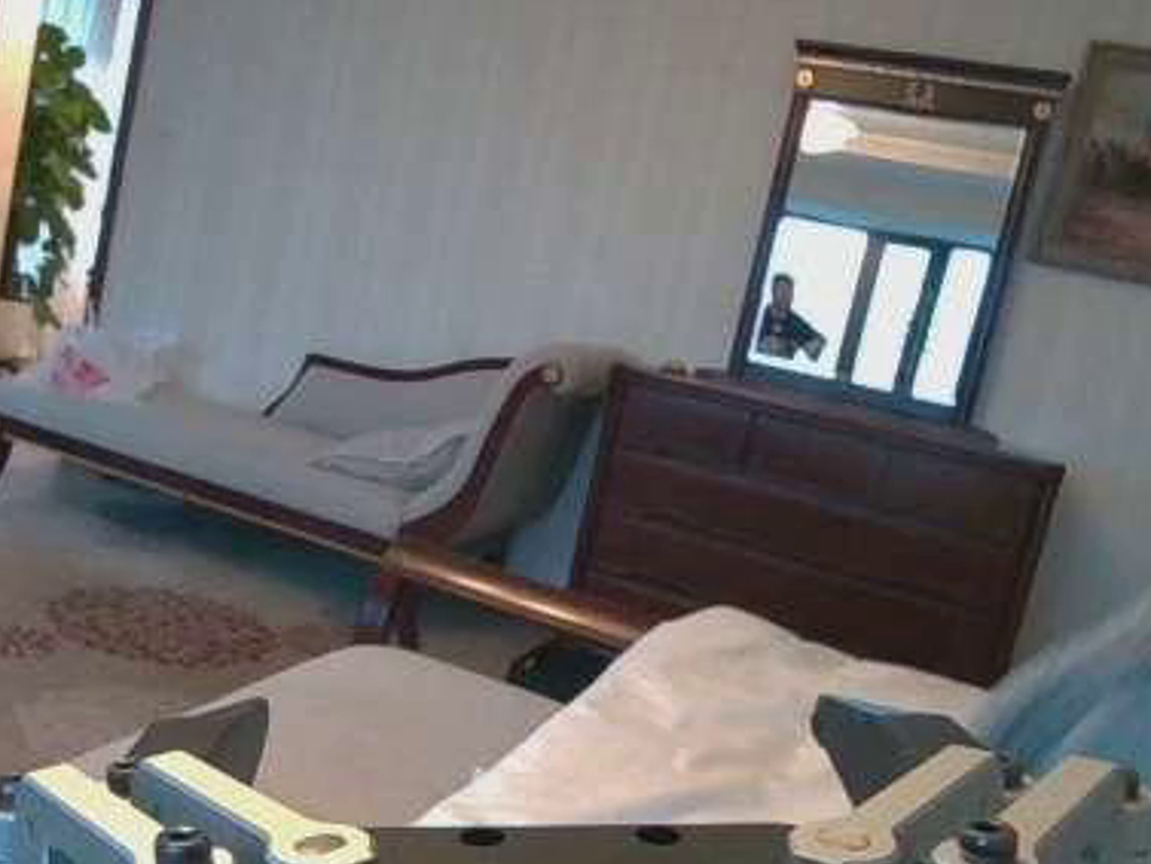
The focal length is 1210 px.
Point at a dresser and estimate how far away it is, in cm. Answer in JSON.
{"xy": [880, 535], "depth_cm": 405.6}
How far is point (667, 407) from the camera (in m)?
4.298
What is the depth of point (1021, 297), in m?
4.465
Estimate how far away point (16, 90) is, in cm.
621.5
